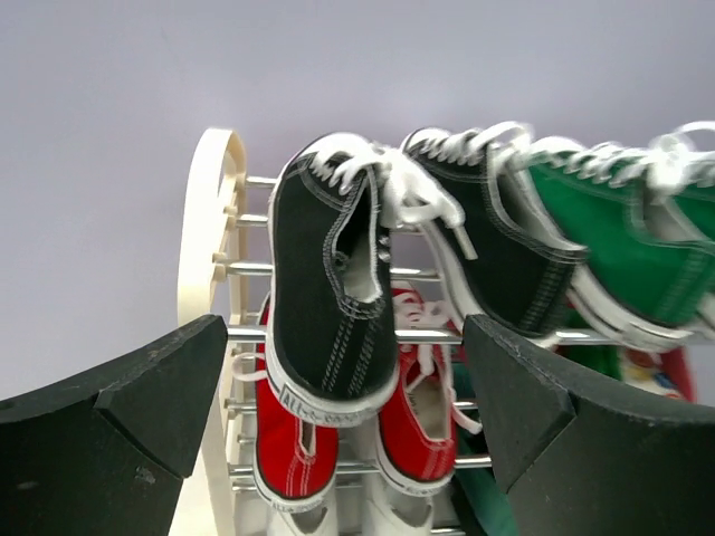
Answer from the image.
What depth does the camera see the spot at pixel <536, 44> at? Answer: About 39.4 centimetres.
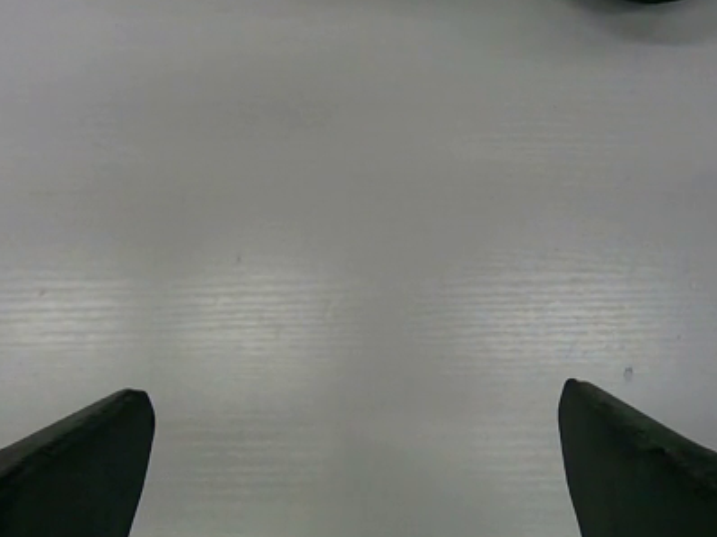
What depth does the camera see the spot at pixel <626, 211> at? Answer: About 29.1 centimetres.
